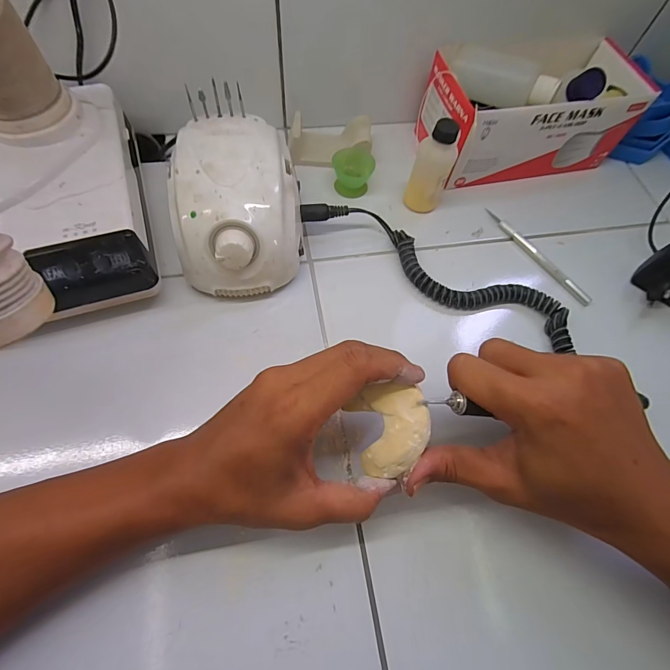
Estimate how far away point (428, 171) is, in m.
0.33
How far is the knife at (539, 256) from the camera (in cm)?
36.0
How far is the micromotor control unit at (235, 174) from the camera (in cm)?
31.4
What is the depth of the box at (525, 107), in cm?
38.8
